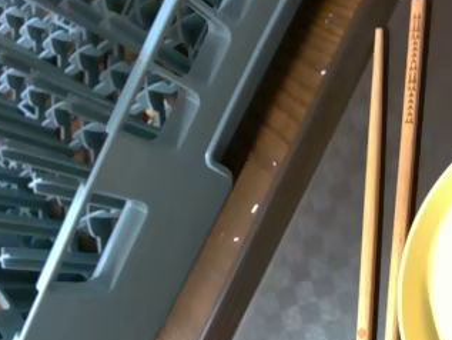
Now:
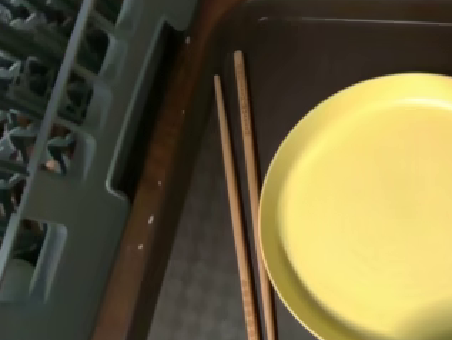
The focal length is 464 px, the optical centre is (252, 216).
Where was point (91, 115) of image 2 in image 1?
[200, 63]
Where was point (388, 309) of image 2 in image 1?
out of view
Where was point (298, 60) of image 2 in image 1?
out of view
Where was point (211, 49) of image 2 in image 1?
out of view
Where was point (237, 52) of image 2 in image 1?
out of view
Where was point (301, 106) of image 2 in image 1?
out of view
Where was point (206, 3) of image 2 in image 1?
out of view
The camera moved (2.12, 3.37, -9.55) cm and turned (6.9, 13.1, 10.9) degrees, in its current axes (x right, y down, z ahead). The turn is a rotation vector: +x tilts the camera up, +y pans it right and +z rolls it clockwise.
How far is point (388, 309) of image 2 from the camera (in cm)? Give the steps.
In image 1: out of view, so can't triangulate
Depth by eye ≈ 30.0 cm
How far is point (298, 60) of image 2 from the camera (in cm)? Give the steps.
In image 1: out of view, so can't triangulate
Depth by eye ≈ 36.0 cm
